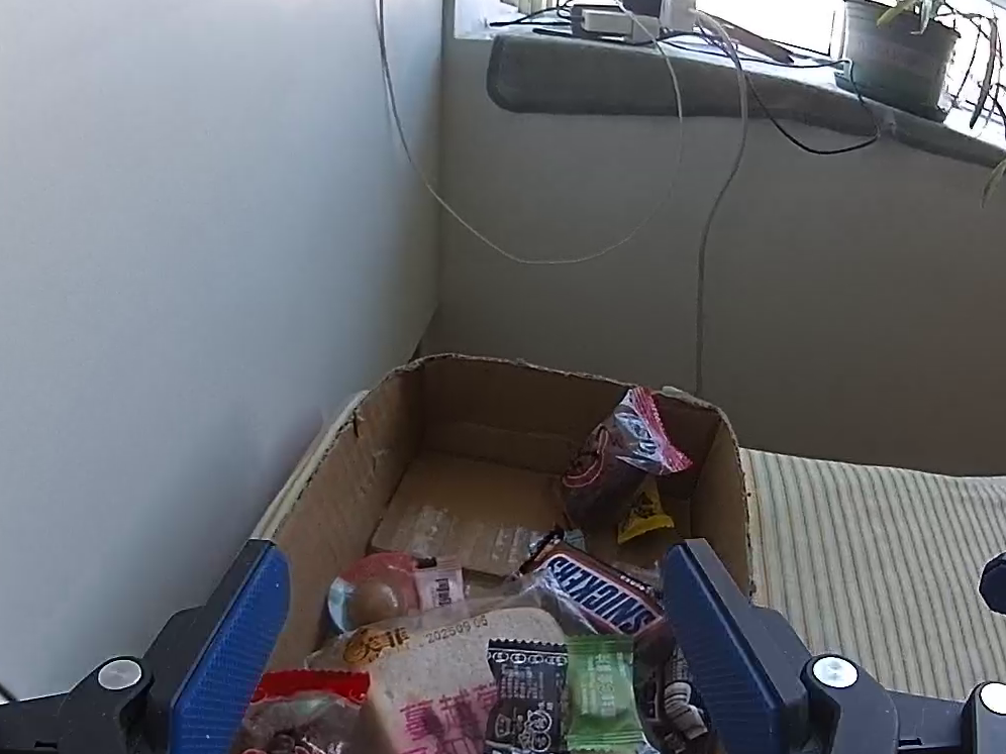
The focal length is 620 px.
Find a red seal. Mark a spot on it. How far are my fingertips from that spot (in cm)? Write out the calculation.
Where the fingertips would meet: pixel (476, 545), depth ~ 13.1 cm
Red seal: pixel (621, 461), depth ~ 26.9 cm
Forward = object depth - fingertip depth = 26.9 - 13.1 = 13.8 cm
Right of the fingertips ~ 6.4 cm
Down from the fingertips ~ 0.0 cm
Total distance = sqrt(forward**2 + right**2 + down**2) = sqrt(13.8**2 + 6.4**2 + 0.0**2) = 15.2 cm
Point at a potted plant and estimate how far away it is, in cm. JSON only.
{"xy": [904, 37], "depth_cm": 46.5}
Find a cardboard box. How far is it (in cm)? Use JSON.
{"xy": [722, 512], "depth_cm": 25.6}
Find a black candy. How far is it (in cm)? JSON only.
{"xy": [525, 709], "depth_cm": 17.7}
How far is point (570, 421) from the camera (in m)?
0.316
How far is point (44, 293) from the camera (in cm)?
16.2
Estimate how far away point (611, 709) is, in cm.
17.9
